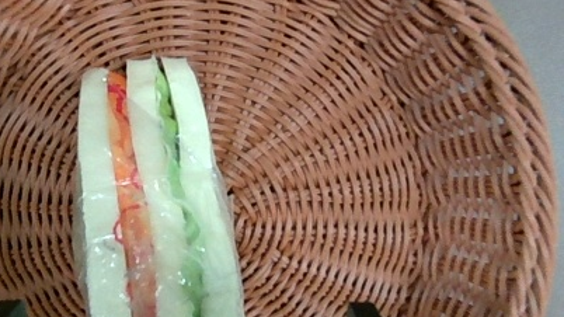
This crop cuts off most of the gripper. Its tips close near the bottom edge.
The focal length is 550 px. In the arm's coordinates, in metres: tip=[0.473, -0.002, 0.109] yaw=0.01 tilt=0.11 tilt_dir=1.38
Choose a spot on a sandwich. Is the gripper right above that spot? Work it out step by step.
Sandwich: at (159, 258)
Where the gripper would land: (190, 313)
Error right in the image ~ -0.010 m
Error up in the image ~ 0.014 m
Image right, in the arm's axes = (cos(yaw), sin(yaw)) = (cos(0.01), sin(0.01)) = (1.000, 0.010)
Image up, in the arm's axes = (-sin(yaw), cos(yaw)) = (-0.010, 1.000)
Move = error right * image right + error up * image up = -0.010 * (1.000, 0.010) + 0.014 * (-0.010, 1.000) = (-0.010, 0.014) m
Goal = tip + move = (0.473, -0.002) + (-0.010, 0.014) = (0.463, 0.012) m
Length of the move = sqrt((-0.010)**2 + 0.014**2) = 0.017 m
Lined up (within 0.02 m)? 0.017 < 0.02, so yes
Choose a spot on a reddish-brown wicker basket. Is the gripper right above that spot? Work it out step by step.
Reddish-brown wicker basket: at (383, 77)
Where the gripper would land: (190, 313)
Error right in the image ~ 0.087 m
Error up in the image ~ 0.075 m
Image right, in the arm's axes = (cos(yaw), sin(yaw)) = (cos(0.01), sin(0.01)) = (1.000, 0.010)
Image up, in the arm's axes = (-sin(yaw), cos(yaw)) = (-0.010, 1.000)
Move = error right * image right + error up * image up = 0.087 * (1.000, 0.010) + 0.075 * (-0.010, 1.000) = (0.086, 0.076) m
Goal = tip + move = (0.473, -0.002) + (0.086, 0.076) = (0.559, 0.074) m
Length of the move = sqrt(0.086**2 + 0.076**2) = 0.115 m
Lined up (within 0.02 m)? 0.115 >= 0.02, so no
